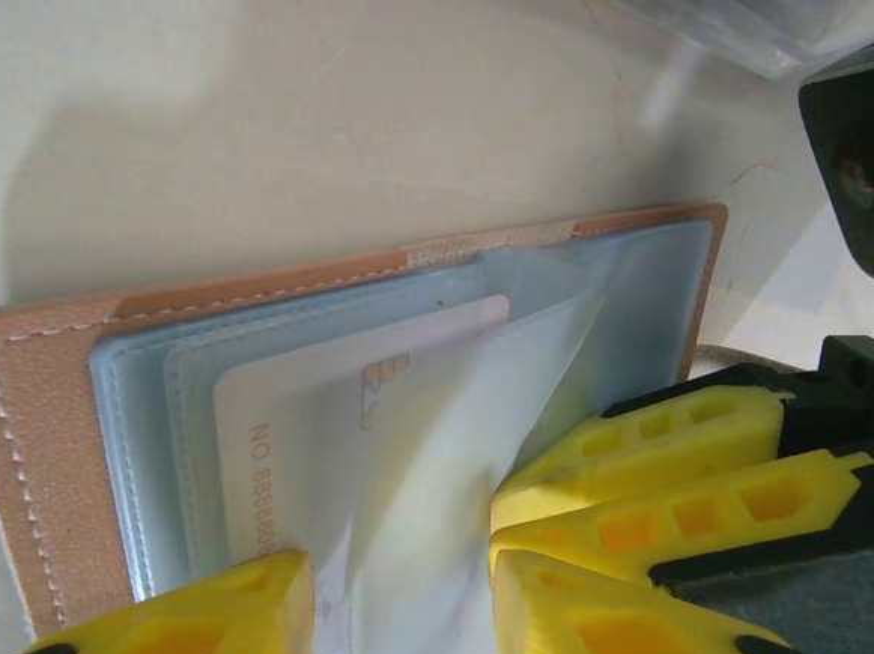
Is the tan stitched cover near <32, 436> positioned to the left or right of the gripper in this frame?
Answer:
Left.
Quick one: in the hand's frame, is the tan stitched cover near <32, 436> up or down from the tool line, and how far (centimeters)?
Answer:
Up 3.3 centimetres.
